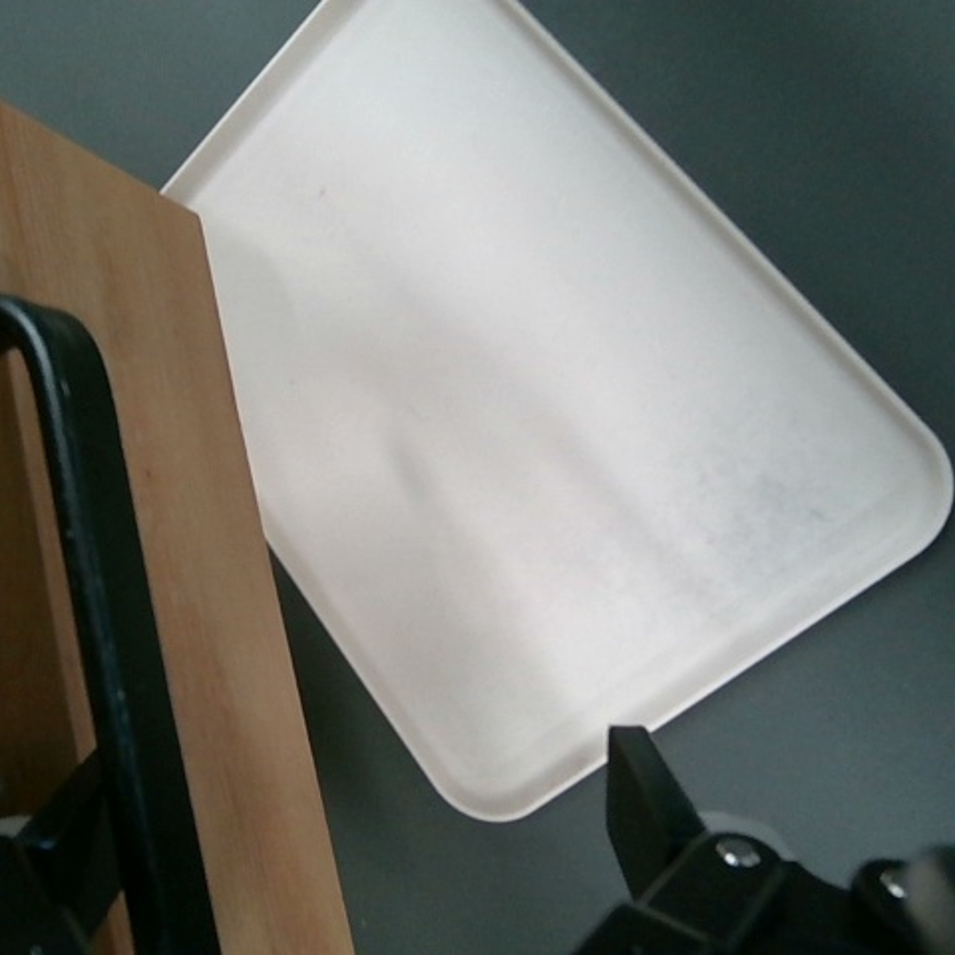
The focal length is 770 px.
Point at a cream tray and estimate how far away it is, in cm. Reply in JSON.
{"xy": [572, 438], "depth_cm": 36.3}
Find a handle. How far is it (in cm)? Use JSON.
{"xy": [102, 599], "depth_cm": 11.9}
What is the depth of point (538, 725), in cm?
36.9
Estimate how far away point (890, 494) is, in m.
0.315
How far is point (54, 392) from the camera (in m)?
0.124
